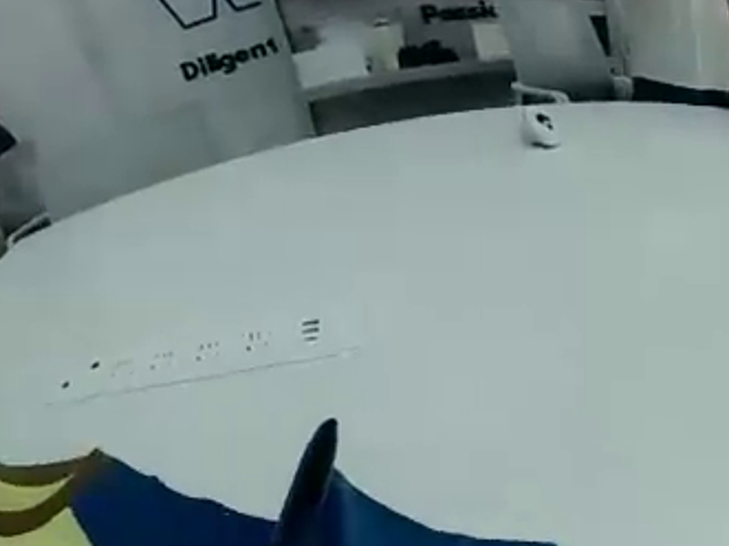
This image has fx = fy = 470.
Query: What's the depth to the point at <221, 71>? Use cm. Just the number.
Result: 223
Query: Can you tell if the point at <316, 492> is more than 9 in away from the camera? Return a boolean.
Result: false
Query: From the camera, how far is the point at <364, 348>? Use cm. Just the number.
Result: 32
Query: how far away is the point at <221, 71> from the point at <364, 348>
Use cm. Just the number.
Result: 233
